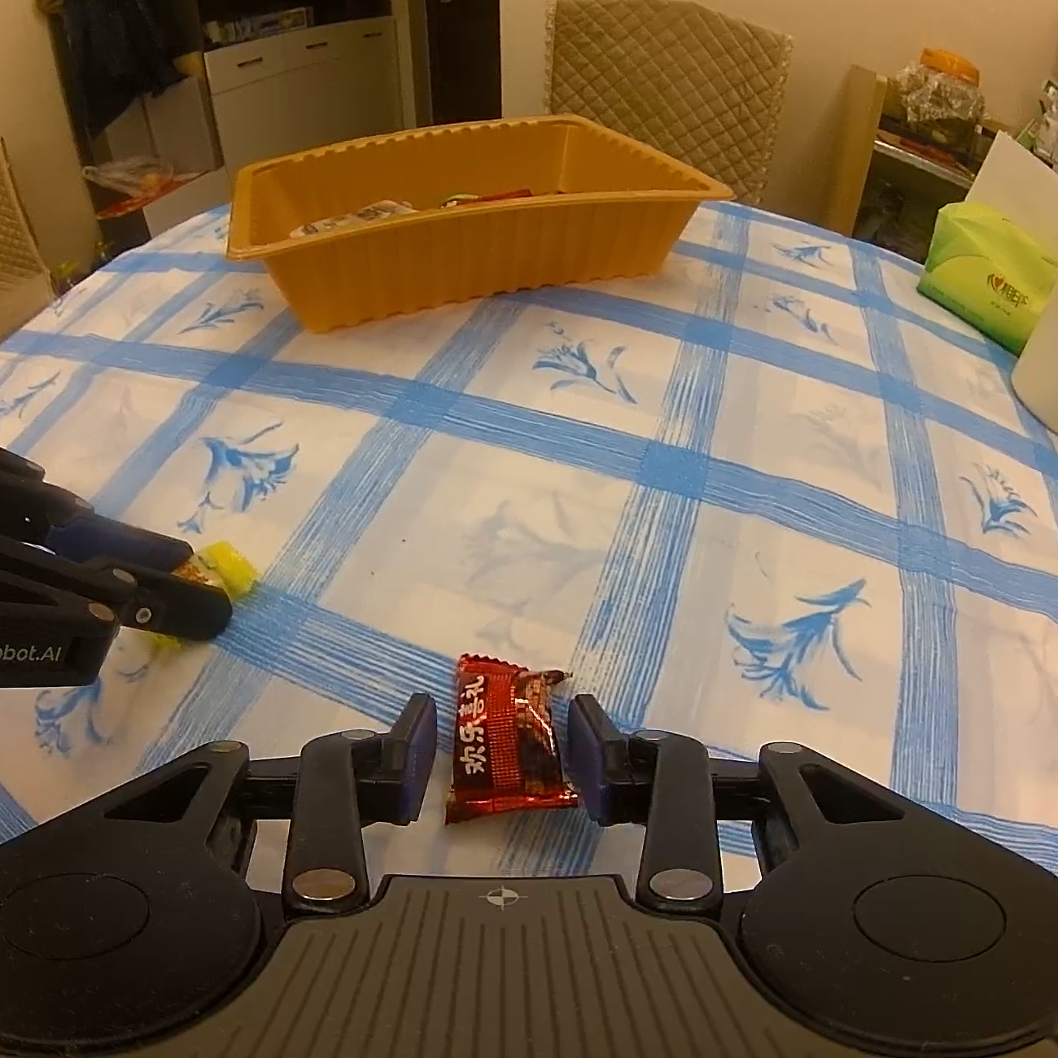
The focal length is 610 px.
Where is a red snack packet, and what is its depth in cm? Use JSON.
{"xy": [504, 748], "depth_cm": 14.0}
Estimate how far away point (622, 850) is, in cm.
14.6
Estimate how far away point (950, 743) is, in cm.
15.7
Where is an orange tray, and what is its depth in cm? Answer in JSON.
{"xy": [487, 252], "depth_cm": 28.4}
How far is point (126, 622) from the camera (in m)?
0.14
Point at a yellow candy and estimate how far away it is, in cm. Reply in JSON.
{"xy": [227, 567], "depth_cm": 19.3}
